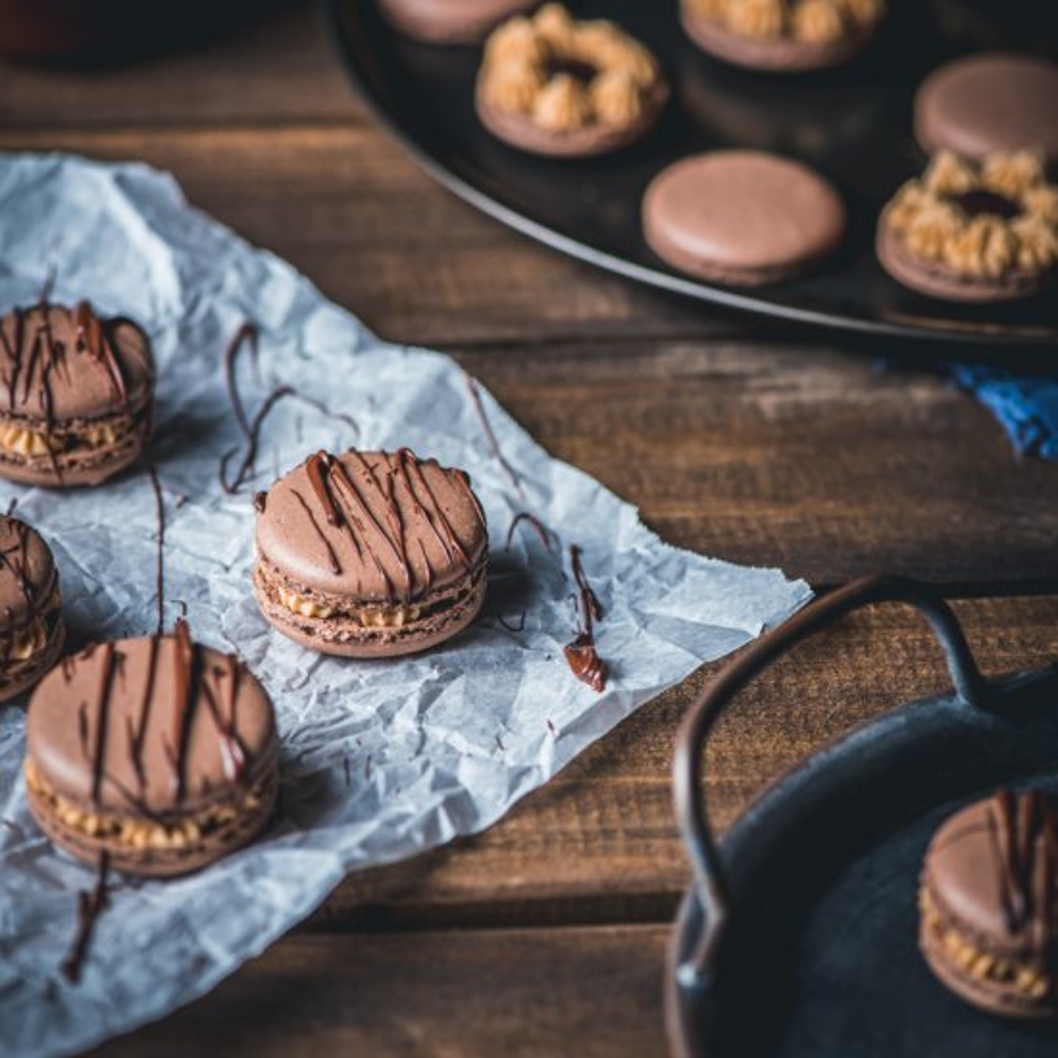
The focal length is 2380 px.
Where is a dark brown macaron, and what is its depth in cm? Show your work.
Pixel: (151, 755)
Endpoints: (27, 749), (276, 760)
Size in the image = sqrt((276 - 27)^2 + (760 - 749)^2) = 249 px
Real size: about 4.5 cm
Depth = focal length * real size / size in the image = 2380 * 4.5 / 249 = 43.0 cm
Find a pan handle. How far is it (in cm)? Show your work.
Pixel: (735, 681)
Endpoints: (678, 974), (901, 578)
Size in the image = sqrt((901 - 678)^2 + (974 - 578)^2) = 454 px
Real size: about 7.8 cm
Depth = focal length * real size / size in the image = 2380 * 7.8 / 454 = 40.9 cm
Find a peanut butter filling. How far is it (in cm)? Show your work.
Pixel: (143, 826)
Endpoints: (25, 783), (258, 808)
Size in the image = sqrt((258 - 25)^2 + (808 - 783)^2) = 234 px
Real size: about 4.3 cm
Depth = focal length * real size / size in the image = 2380 * 4.3 / 234 = 43.7 cm
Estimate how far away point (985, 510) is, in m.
0.543
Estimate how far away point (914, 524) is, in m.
0.538
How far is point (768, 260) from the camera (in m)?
0.587
